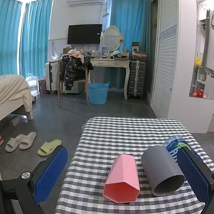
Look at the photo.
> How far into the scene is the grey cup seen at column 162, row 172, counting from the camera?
roughly 21.3 cm
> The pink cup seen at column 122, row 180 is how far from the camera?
roughly 19.8 cm
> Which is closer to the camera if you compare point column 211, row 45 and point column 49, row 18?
point column 211, row 45
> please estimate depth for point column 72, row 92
roughly 266.0 cm
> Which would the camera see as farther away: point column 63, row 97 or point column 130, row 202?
point column 63, row 97
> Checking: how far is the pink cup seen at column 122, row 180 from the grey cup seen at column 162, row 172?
roughly 8.1 cm
